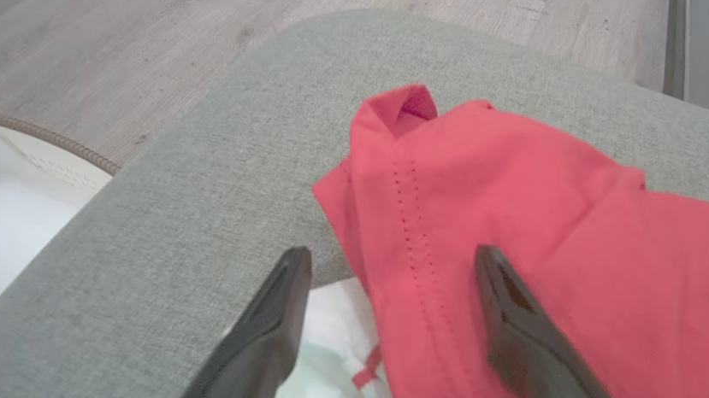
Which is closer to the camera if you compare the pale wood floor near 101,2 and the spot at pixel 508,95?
the spot at pixel 508,95

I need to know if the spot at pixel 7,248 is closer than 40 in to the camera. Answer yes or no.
yes

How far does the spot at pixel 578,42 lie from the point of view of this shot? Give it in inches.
~33.7 in

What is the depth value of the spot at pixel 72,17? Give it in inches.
~32.4 in

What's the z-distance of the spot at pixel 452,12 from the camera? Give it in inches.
~34.9 in

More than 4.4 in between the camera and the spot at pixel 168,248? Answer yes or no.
yes

